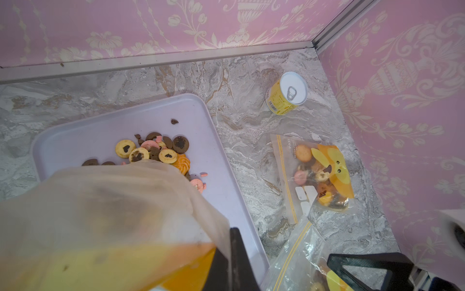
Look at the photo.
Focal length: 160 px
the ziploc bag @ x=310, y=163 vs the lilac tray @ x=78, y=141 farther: The ziploc bag
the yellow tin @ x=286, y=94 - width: 2.7 inches
